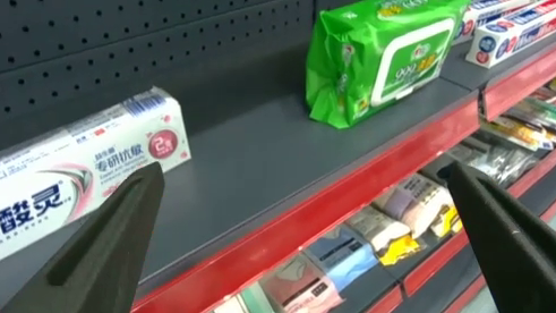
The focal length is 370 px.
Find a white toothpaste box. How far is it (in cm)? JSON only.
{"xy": [53, 195], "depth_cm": 28.6}
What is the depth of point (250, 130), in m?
0.395
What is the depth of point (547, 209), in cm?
137.6
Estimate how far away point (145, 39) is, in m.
0.475
